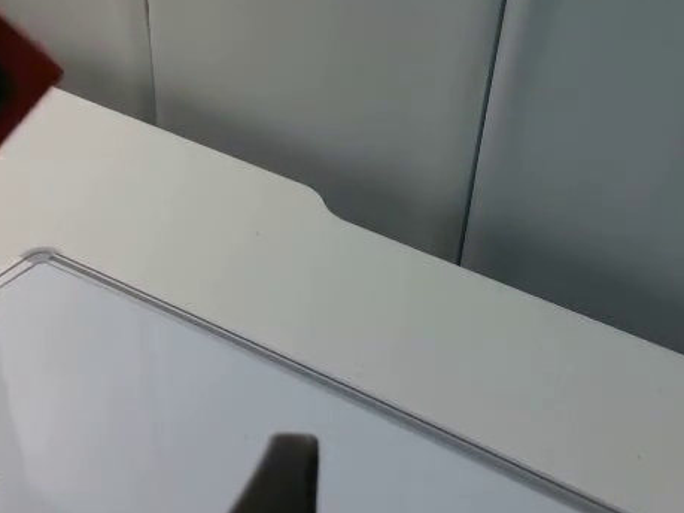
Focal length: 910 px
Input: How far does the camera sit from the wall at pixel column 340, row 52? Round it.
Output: Measured from the camera, the wall at pixel column 340, row 52 is 85 centimetres away.
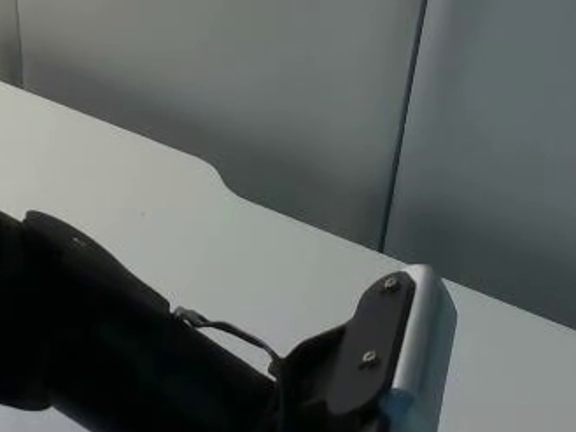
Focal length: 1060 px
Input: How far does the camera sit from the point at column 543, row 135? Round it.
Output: Measured from the camera, the point at column 543, row 135 is 76 centimetres away.
